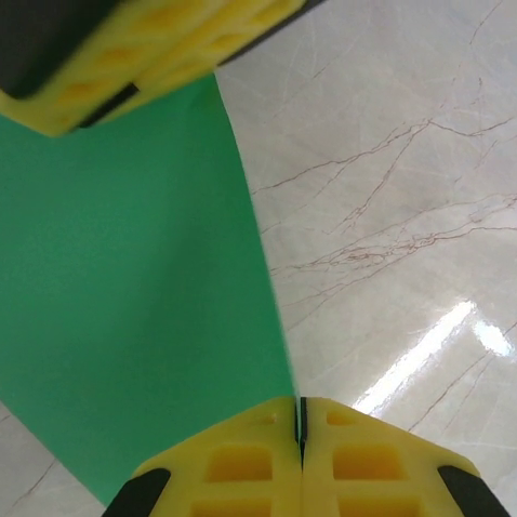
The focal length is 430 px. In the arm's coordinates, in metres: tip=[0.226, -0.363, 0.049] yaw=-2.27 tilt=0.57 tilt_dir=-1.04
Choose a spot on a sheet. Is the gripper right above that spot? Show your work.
Sheet: pixel (121, 303)
Where the gripper would land: (279, 390)
Offset right in the image ≈ -0.044 m
Offset up in the image ≈ 0.026 m
Image right, in the arm's axes = (cos(yaw), sin(yaw)) = (cos(-2.27), sin(-2.27)) = (-0.644, -0.765)
Image up, in the arm's axes = (-sin(yaw), cos(yaw)) = (0.765, -0.644)
Move = offset right × image right + offset up × image up = -0.044 × (-0.644, -0.765) + 0.026 × (0.765, -0.644) = (0.048, 0.017) m
Target = tip + move = (0.226, -0.363) + (0.048, 0.017) = (0.274, -0.346) m
Length of the move = √(0.048² + 0.017²) = 0.051 m
Lined up (within 0.02 m)? 0.051 ≥ 0.02, so no
